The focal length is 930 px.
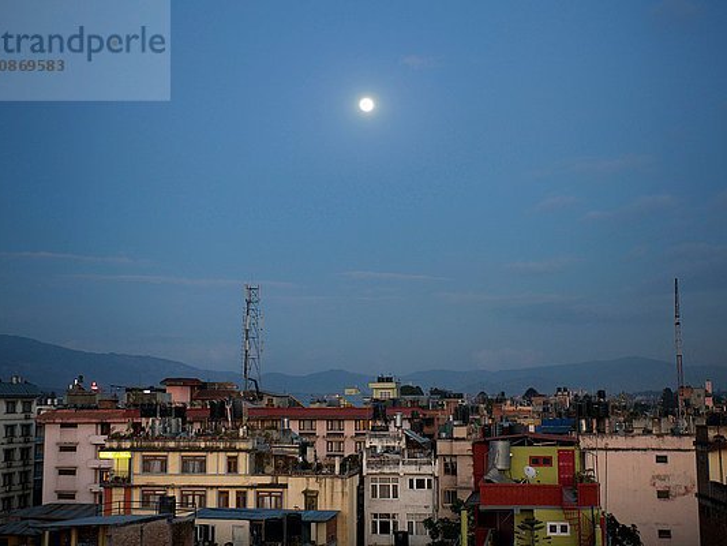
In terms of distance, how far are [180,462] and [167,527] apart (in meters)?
17.3

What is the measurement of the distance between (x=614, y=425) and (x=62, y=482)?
115ft

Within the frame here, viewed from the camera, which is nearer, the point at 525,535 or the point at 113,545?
the point at 113,545

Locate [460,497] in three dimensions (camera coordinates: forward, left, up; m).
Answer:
(51.54, -5.40, -12.51)

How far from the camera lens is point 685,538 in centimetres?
4962

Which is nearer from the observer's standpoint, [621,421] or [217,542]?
[217,542]

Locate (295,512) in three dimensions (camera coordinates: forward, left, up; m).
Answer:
(39.28, 2.89, -10.15)

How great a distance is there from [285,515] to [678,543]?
24.3 m

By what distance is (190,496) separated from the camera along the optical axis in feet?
152

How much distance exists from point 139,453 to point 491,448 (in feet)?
61.5

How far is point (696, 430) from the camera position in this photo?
4943 cm

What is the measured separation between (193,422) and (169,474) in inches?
750

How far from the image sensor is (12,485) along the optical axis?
206 ft

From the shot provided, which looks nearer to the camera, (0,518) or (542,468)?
(542,468)

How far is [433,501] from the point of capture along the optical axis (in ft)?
163

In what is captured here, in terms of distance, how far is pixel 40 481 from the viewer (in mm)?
66071

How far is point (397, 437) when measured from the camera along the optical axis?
56167mm

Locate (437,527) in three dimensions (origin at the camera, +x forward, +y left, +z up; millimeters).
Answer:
(45681, -3640, -12569)

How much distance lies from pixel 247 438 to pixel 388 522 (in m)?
9.11

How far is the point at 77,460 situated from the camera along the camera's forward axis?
60.0 meters

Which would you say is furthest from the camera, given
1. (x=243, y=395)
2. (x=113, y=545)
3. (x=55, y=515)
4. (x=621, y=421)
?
(x=243, y=395)

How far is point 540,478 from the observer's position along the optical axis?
39106 millimetres

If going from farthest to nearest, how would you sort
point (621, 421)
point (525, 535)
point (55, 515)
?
1. point (621, 421)
2. point (55, 515)
3. point (525, 535)
